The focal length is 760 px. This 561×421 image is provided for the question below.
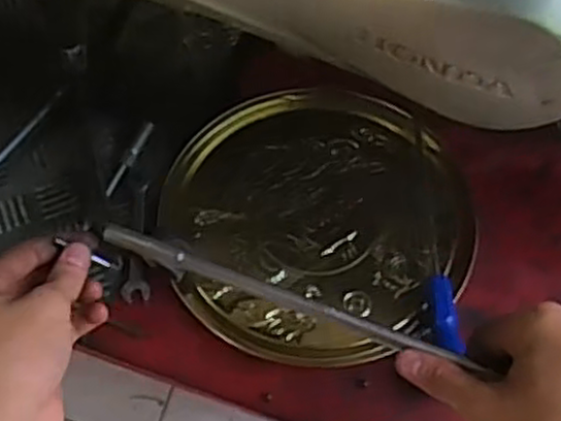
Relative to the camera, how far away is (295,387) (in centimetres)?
59.0

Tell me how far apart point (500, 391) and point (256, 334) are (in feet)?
0.884

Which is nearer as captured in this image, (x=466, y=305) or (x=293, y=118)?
(x=466, y=305)

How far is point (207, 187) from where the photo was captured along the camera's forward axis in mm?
669

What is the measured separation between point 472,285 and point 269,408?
19.2 centimetres

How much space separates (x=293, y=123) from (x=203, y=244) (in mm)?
152

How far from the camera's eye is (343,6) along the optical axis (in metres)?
0.405

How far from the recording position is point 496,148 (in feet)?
2.272

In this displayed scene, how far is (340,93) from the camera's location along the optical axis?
713 millimetres

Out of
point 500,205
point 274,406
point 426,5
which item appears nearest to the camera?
point 426,5

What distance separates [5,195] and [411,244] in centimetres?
36.0

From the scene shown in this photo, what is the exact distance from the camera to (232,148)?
0.695m

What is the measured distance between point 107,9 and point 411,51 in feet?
1.301

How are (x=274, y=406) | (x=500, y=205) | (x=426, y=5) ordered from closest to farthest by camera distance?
(x=426, y=5) → (x=274, y=406) → (x=500, y=205)

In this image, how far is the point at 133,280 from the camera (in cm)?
62.4

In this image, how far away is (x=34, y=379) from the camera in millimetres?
365

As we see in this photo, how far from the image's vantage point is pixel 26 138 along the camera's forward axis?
70.2cm

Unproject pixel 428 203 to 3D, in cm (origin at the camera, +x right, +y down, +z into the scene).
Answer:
(12.5, -0.6, 65.2)

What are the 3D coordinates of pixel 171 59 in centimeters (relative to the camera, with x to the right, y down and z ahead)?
(-10.9, -15.1, 75.8)

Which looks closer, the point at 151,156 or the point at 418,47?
the point at 418,47

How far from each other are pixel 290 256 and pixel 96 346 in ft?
0.570

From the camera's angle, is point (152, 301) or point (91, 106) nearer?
point (152, 301)

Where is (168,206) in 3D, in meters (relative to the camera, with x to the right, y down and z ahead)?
(-0.097, -0.003, 0.655)
